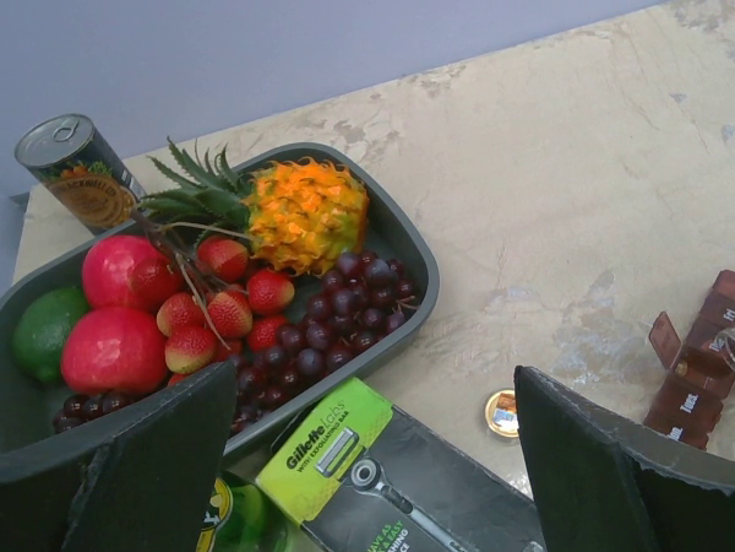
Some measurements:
Prompt: Would you say the green bottle at (240, 546) is left or right of the gripper?
Response: left

Prompt: What's the distance from my viewpoint to the razor package at (398, 506)? Answer in cm. Round it. Number only.
Response: 30

